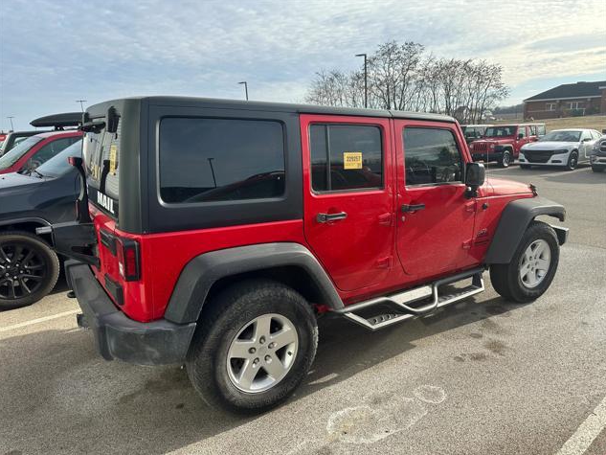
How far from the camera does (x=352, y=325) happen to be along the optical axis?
4.01m

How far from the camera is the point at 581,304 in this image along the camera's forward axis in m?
4.30

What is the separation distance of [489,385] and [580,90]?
84.0 m

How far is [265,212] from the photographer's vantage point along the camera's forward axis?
2.60 meters

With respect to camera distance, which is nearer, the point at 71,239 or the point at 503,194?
the point at 71,239

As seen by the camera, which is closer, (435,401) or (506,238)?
(435,401)

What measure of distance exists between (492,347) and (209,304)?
2416 mm

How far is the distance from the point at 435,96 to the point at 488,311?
27783 mm

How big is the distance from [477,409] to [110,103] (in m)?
3.01

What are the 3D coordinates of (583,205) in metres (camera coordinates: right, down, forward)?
(6.40, -0.50, 9.59)

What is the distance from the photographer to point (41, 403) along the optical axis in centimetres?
287

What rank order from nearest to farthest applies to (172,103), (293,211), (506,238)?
(172,103)
(293,211)
(506,238)

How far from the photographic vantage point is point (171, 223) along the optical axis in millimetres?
2284

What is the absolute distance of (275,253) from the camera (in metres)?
2.54

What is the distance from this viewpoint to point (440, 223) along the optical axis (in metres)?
3.58

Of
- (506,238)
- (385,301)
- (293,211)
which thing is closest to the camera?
(293,211)

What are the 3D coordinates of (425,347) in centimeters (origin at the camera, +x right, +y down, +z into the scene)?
(103, 100, 352)

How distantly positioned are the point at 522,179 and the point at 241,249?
1462 cm

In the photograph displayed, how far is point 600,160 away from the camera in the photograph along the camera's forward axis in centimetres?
1551

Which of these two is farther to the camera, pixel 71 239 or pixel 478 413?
pixel 71 239

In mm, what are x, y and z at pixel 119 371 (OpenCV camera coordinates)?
(-1424, 1112, 3251)

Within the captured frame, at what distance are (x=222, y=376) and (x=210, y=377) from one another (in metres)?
0.07

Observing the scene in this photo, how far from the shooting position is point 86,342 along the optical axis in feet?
12.2
